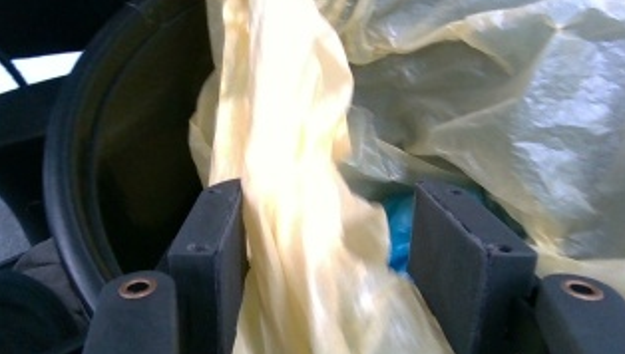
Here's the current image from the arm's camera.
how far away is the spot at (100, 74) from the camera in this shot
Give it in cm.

Roughly 17.8 centimetres from the viewpoint.

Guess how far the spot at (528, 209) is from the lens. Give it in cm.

Roughly 22.1 centimetres from the viewpoint.

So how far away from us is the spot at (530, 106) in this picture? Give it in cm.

21.4 centimetres or so.

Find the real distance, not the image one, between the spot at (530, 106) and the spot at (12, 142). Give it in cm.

Best guess: 47.1 centimetres.

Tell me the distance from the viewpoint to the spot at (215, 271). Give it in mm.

73 millimetres from the camera.

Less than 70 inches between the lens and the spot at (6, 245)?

yes

